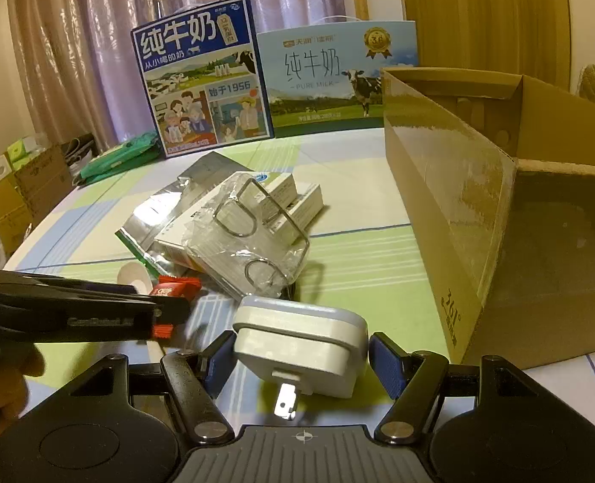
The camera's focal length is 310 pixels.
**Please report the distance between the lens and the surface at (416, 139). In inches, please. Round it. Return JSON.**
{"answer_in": 9}

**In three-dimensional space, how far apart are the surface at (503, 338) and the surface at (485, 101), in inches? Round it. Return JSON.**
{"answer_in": 14}

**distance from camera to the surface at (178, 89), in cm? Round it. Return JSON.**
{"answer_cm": 50}

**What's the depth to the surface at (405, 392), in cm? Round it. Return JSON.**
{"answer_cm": 7}

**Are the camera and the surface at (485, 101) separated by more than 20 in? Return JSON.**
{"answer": false}

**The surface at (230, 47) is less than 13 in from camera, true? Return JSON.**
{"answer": false}

